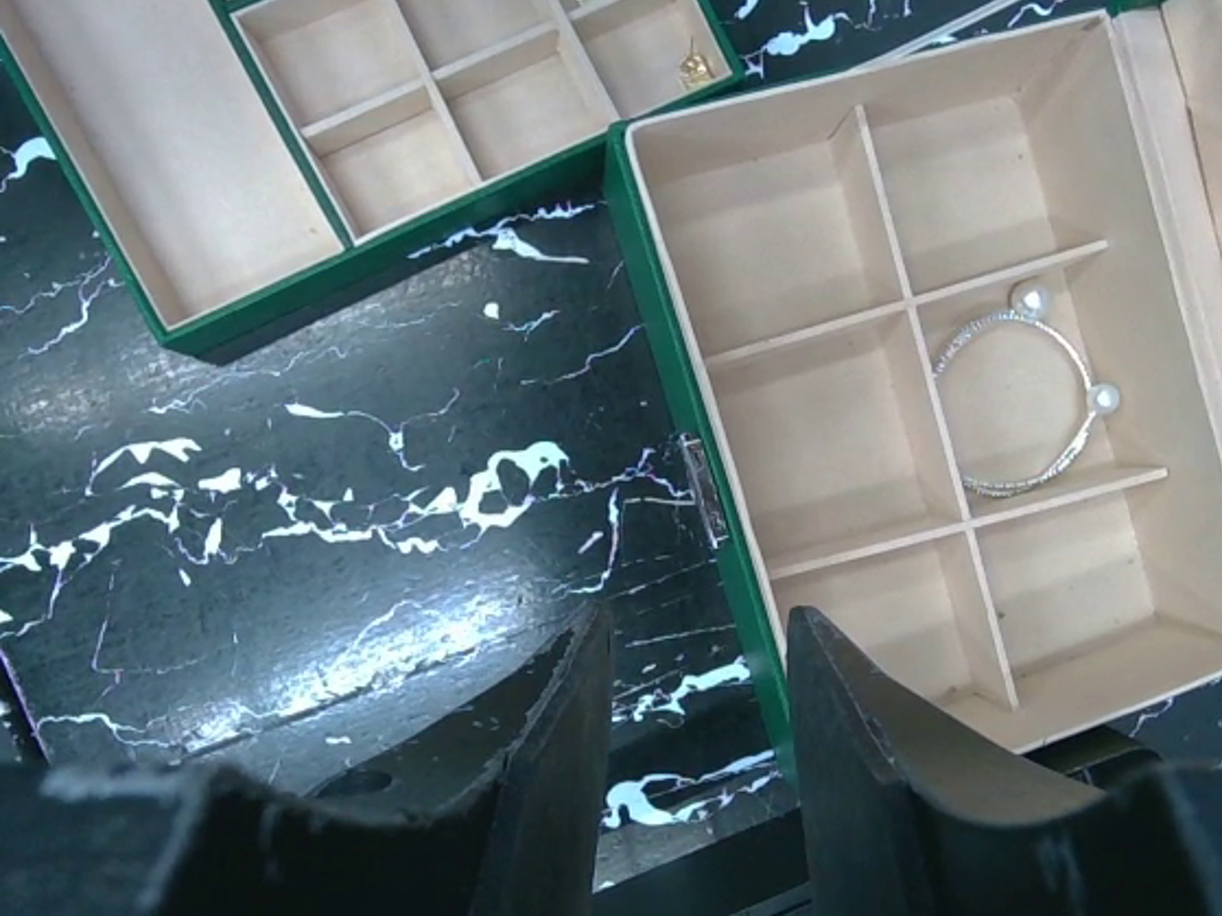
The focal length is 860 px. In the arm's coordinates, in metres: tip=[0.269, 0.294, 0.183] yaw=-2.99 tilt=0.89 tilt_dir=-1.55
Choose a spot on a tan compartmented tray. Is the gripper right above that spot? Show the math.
Tan compartmented tray: pixel (847, 217)
Going straight down, the gripper lands at: (632, 571)
Gap right in the picture ~ 0.081 m
Gap up in the picture ~ 0.132 m
Picture right, in the arm's axes = (cos(yaw), sin(yaw)) = (cos(-2.99), sin(-2.99)) = (-0.989, -0.151)
Picture up, in the arm's axes = (-sin(yaw), cos(yaw)) = (0.151, -0.989)
Move = gap right * picture right + gap up * picture up = 0.081 * (-0.989, -0.151) + 0.132 * (0.151, -0.989) = (-0.060, -0.143) m
New position = tip + move = (0.269, 0.294) + (-0.060, -0.143) = (0.209, 0.151) m
Distance to move = sqrt((-0.060)**2 + (-0.143)**2) = 0.155 m
Lined up (within 0.02 m)? 0.155 >= 0.02, so no
